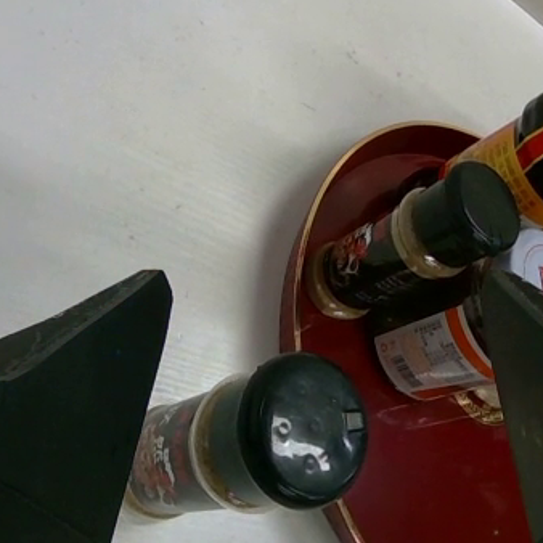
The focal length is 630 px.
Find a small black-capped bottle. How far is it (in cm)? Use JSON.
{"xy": [457, 222], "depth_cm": 24.2}
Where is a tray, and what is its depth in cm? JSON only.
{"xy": [431, 519], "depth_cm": 30.6}
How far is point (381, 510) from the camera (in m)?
0.29
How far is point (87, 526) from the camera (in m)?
0.10
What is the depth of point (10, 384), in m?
0.08
